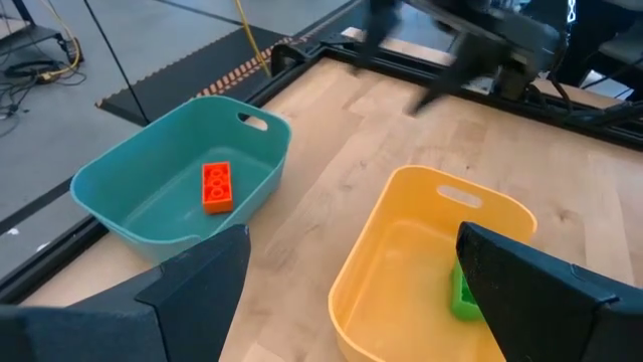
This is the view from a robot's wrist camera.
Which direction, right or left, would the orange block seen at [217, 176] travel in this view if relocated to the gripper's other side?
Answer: Right.
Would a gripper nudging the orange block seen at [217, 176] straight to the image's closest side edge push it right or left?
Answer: Left.
